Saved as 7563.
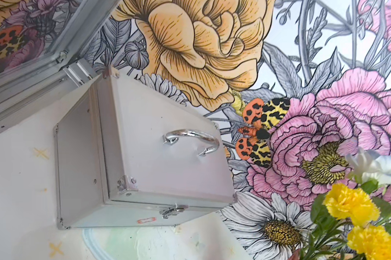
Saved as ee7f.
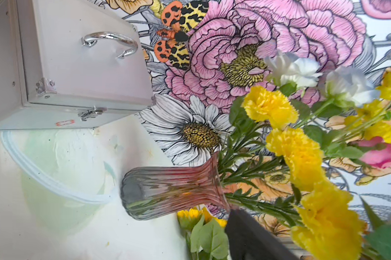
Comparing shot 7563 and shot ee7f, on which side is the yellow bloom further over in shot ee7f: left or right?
left
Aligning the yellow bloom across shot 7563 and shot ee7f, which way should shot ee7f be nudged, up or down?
down
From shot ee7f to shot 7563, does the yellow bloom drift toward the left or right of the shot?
right
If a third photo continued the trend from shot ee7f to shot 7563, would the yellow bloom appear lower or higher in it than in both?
lower
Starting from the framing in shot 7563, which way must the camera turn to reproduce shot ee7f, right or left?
right
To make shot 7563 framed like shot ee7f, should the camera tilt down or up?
down
